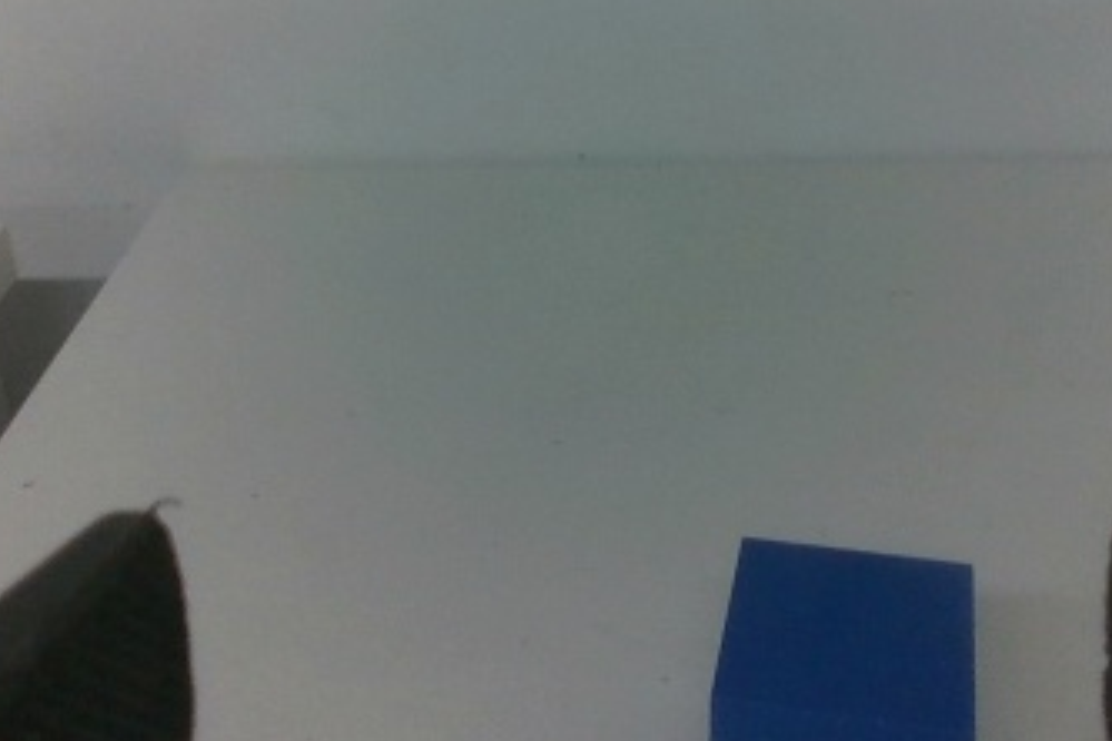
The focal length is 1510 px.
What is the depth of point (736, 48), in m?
0.616
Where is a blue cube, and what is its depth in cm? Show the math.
Pixel: (846, 659)
Opposite edges: (716, 679), (973, 679)
Span in the image = 973 - 716 = 257 px
True span ~ 5.0 cm
Distance = focal length * true span / span in the image = 1510 * 5.0 / 257 = 29.4 cm
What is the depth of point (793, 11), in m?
0.607
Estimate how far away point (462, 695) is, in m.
0.366
